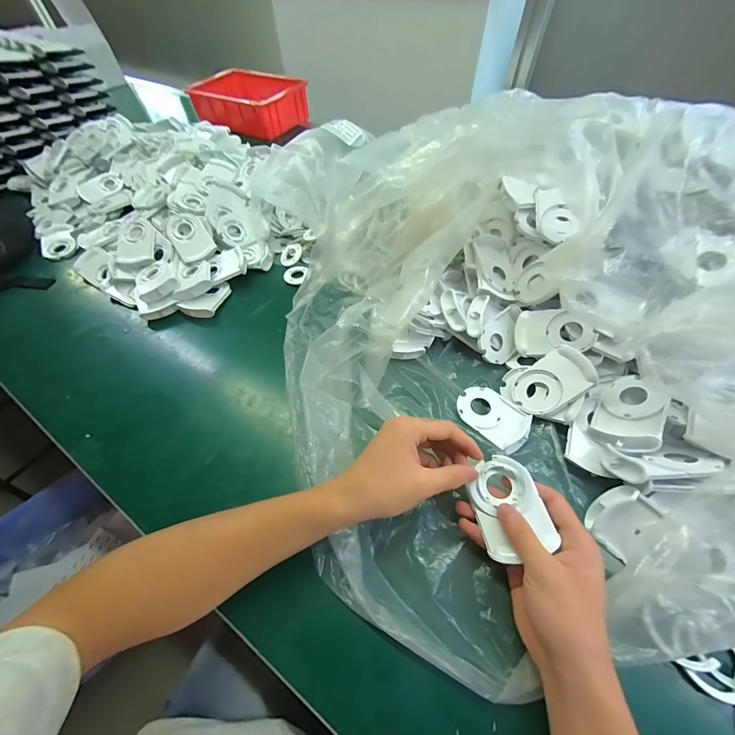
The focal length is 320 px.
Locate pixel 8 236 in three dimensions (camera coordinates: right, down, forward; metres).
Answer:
(-0.642, -0.234, 0.564)

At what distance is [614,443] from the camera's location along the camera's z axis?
314 mm

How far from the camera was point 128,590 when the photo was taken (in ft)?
0.76

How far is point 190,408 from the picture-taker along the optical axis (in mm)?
387

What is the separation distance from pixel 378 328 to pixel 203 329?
29.1cm

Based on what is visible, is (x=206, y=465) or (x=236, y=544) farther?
(x=206, y=465)

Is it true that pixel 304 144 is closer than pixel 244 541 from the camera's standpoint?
No

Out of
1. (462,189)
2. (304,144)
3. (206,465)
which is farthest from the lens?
(304,144)

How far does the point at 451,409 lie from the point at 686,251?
11.85 inches

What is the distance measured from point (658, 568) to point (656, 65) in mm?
1803

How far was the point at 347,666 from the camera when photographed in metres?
0.25

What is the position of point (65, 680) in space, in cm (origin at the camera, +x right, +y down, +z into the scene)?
(-19.3, 20.0, 20.2)

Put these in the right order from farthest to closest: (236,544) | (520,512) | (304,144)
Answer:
(304,144)
(520,512)
(236,544)

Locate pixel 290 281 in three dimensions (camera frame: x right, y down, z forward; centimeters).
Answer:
(-12.7, -14.2, 52.1)

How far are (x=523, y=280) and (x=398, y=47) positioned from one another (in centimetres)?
153.2

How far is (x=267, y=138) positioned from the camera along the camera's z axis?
0.88 meters

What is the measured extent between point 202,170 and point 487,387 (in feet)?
2.10

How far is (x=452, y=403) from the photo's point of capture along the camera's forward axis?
1.248 feet

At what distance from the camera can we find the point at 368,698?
23.9 cm

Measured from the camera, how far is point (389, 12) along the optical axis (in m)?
1.24

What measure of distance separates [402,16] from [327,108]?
427mm

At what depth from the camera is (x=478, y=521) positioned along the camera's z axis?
28.0 centimetres

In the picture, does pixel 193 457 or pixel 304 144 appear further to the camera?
pixel 304 144
